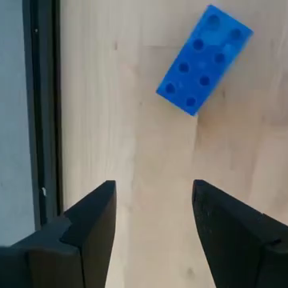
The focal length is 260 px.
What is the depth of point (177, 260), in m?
0.23
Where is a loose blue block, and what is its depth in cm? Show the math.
Pixel: (204, 59)
Edge pixels: (182, 47), (223, 74)
Span in pixels = √((223 - 182)² + (74 - 47)²) = 49 px
Actual span ≈ 3.1 cm
Distance from the camera = focal length × actual span / span in pixels = 260 × 3.1 / 49 = 16.4 cm
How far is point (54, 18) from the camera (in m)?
0.19
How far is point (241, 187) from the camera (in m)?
0.20
